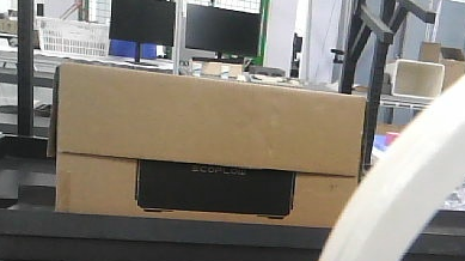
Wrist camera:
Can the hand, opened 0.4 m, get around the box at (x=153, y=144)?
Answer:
yes
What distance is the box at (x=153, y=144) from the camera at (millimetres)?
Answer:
895 mm
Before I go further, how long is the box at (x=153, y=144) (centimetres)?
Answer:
47.2 cm
